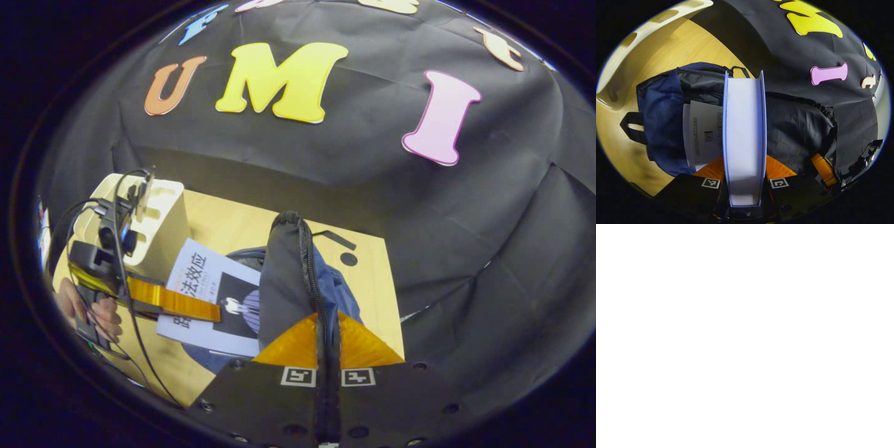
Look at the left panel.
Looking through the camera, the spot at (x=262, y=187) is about 69.1 cm away.
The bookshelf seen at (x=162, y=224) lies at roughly 38.0 cm from the camera.
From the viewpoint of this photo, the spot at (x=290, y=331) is 10.8 cm away.
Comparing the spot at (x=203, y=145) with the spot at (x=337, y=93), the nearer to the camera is the spot at (x=337, y=93).
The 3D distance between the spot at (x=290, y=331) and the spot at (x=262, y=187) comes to 63.3 cm.
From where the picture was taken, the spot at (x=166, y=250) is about 41.7 cm away.
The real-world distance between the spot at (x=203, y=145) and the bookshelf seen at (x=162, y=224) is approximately 41.2 cm.
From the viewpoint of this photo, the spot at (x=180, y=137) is 62.4 cm away.
